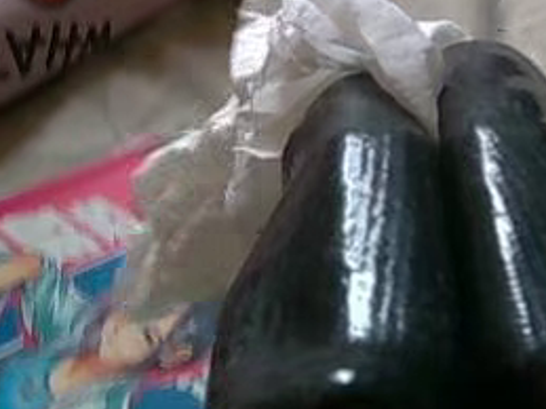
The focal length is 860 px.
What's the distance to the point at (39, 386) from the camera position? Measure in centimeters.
32.1cm
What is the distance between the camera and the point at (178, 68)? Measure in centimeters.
44.5cm
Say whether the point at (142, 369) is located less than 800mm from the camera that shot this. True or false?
true
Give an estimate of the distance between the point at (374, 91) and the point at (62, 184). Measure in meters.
0.329m
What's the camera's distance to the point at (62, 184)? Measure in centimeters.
39.1cm
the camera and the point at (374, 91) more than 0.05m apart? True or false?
true
